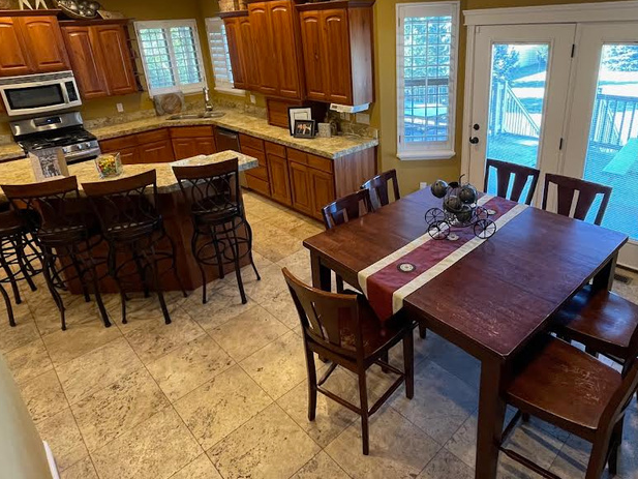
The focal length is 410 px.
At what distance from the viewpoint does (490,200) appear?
9.20ft

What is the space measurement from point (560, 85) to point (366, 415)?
2926 mm

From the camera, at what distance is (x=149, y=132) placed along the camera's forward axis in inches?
223

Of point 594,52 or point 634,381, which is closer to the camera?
point 634,381

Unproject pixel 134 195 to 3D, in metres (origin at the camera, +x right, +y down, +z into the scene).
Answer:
(-1.27, -0.34, 3.02)

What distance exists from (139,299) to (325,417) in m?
1.97

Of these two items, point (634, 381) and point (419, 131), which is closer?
point (634, 381)

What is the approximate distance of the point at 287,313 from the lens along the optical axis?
3.24m

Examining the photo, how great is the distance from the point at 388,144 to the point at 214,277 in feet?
6.99

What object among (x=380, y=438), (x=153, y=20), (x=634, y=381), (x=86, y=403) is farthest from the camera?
(x=153, y=20)

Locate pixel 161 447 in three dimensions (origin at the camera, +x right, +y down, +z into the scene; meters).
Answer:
(-0.80, 1.07, 2.43)

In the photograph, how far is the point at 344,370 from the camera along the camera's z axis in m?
2.74

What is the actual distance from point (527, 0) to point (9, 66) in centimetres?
539

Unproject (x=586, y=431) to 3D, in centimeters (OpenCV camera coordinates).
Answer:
(105, 74, 161)

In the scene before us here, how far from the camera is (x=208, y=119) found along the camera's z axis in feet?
18.6

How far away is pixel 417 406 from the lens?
2426 millimetres

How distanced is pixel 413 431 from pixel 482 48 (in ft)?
10.3

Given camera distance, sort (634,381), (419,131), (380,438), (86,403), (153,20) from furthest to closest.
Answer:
1. (153,20)
2. (419,131)
3. (86,403)
4. (380,438)
5. (634,381)

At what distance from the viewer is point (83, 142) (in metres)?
5.06

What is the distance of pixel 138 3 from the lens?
18.2 feet

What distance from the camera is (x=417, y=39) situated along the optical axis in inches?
143

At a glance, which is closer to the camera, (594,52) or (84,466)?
(84,466)

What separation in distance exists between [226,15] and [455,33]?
286cm
